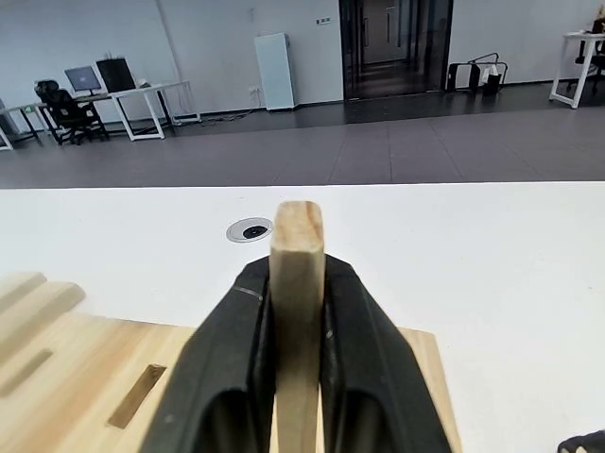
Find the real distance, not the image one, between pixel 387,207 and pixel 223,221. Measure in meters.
0.189 meters

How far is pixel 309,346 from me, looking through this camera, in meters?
0.072 meters

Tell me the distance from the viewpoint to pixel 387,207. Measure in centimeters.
31.8 centimeters

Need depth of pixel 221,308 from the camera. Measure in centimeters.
6.6 centimeters

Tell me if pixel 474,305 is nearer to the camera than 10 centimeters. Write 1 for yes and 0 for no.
0

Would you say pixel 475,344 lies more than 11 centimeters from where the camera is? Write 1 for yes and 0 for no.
1

